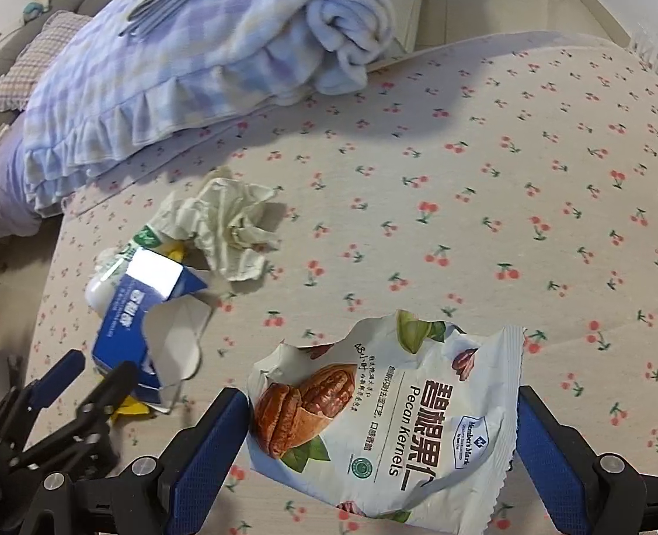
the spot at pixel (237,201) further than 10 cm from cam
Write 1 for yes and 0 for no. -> 1
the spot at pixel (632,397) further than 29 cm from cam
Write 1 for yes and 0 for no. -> 0
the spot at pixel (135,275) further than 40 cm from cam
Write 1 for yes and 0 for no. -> 0
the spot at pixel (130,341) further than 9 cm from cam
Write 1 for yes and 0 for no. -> 1
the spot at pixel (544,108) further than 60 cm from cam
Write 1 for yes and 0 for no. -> 0
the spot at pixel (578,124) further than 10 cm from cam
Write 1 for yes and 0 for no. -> 1
